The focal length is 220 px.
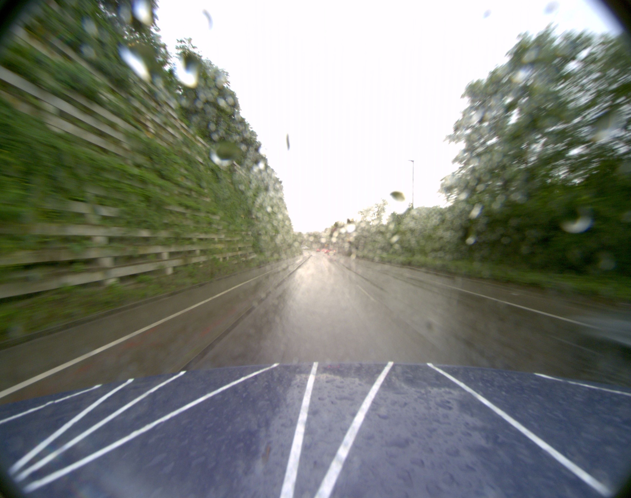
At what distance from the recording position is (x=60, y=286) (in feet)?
15.9

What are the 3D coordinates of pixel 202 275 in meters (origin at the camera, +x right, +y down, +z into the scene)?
(-4.98, 1.03, 9.65)

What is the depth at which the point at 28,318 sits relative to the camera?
415 centimetres

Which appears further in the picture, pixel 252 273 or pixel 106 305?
pixel 252 273

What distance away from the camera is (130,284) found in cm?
694

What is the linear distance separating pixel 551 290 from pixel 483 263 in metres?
4.82

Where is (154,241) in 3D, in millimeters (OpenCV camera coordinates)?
(-5923, -349, 8081)

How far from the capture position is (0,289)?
13.0ft

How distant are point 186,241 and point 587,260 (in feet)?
51.2

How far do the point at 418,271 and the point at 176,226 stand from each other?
495 inches

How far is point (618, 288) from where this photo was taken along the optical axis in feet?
18.8

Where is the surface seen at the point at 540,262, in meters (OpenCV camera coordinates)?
(7.37, 0.37, 7.29)

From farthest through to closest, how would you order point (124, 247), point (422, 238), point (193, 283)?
point (422, 238) → point (193, 283) → point (124, 247)

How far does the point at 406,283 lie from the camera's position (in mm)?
10043

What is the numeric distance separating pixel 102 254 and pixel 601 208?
43.8ft

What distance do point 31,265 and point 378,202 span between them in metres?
36.2

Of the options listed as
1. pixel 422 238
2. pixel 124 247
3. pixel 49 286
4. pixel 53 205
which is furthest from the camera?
pixel 422 238

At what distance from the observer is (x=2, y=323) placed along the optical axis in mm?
3580

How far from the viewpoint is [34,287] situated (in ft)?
14.4

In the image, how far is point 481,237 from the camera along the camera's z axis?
1064 cm

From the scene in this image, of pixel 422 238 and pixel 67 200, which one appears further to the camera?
pixel 422 238

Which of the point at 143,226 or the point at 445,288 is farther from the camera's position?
the point at 445,288

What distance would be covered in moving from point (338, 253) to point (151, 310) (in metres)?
59.7
